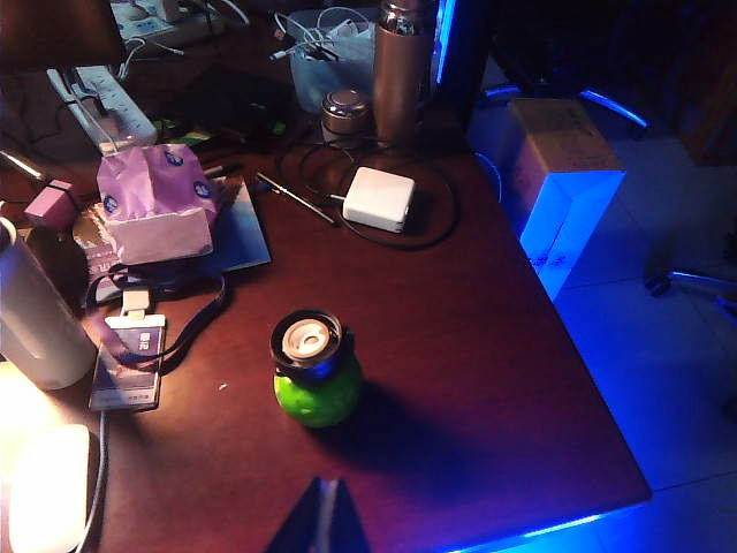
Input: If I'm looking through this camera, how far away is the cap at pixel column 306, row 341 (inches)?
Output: Roughly 17.2 in from the viewpoint.
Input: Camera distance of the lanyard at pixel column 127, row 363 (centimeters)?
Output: That's 52.7 cm.
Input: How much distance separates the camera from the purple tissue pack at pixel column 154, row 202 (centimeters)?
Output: Roughly 54.5 cm.
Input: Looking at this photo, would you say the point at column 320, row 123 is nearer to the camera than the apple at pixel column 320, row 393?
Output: no
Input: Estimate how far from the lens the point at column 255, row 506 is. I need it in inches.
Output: Somewhere near 18.1 in.
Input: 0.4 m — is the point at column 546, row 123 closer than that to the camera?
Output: no
